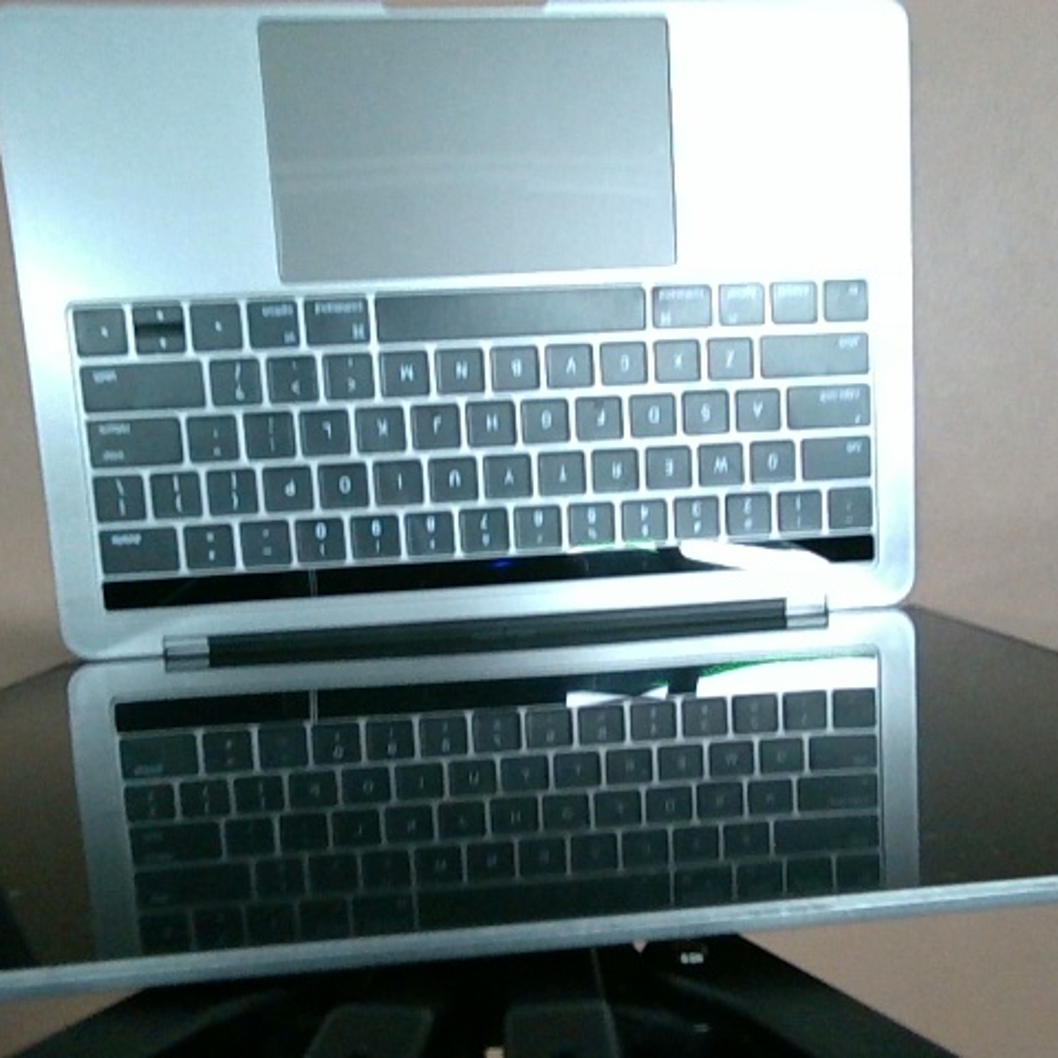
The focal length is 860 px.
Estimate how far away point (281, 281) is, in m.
0.283
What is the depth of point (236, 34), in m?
0.274
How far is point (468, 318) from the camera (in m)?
0.289
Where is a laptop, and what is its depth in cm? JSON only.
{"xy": [466, 329], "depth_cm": 28.9}
